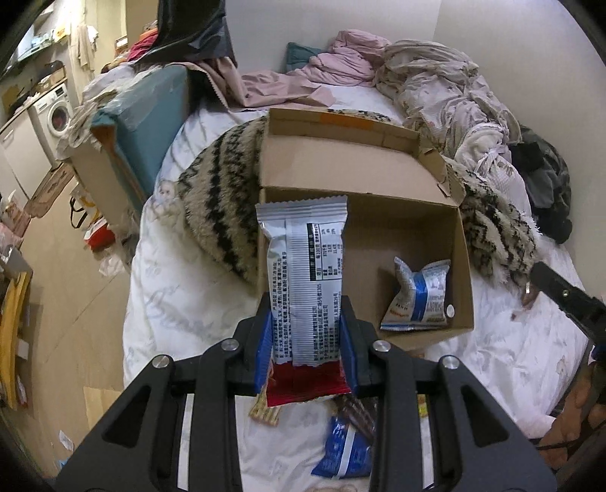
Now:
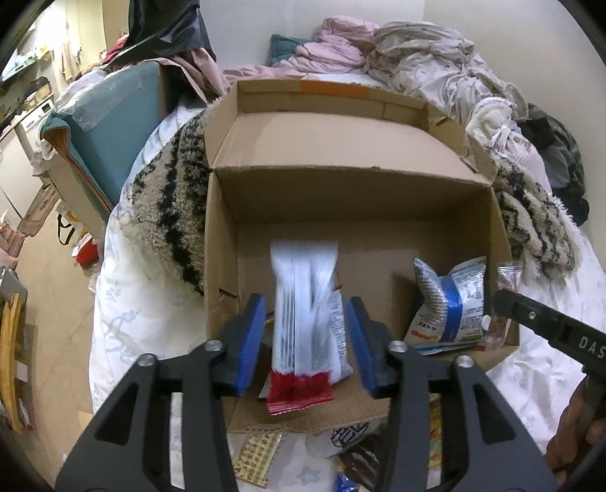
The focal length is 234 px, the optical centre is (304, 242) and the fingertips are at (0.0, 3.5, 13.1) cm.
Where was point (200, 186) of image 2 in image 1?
[242, 192]
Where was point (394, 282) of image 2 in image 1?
[378, 274]
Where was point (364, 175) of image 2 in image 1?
[361, 197]
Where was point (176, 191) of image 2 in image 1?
[221, 194]
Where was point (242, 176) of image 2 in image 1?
[283, 192]
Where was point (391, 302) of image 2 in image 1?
[375, 289]
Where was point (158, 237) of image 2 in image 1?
[206, 228]
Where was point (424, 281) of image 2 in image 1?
[401, 273]
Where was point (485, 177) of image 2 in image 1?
[454, 200]
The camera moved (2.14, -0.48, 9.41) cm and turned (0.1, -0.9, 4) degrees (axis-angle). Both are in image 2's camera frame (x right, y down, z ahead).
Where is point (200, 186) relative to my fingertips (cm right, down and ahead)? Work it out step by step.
In image 1: (242, 192)
Lens distortion: too large to triangulate
Depth by eye ~ 21.9 cm
Right of the camera ~ -10.8 cm
Down from the camera ~ -5.8 cm
Offset = (right, down, depth) - fingertips = (-10.8, -5.8, 21.9) - (0.0, 3.5, 13.1) = (-10.8, -9.3, 8.8) cm
Is that point where the fingertips would close? no
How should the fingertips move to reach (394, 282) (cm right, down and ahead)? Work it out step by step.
In image 1: (378, 274)
Lens distortion: too large to triangulate
Depth by eye ~ 25.1 cm
Right of the camera ~ 10.2 cm
Down from the camera ~ 4.6 cm
Offset = (right, down, depth) - fingertips = (10.2, 4.6, 25.1) - (0.0, 3.5, 13.1) = (10.2, 1.1, 12.0) cm
Is that point where the fingertips would close? no
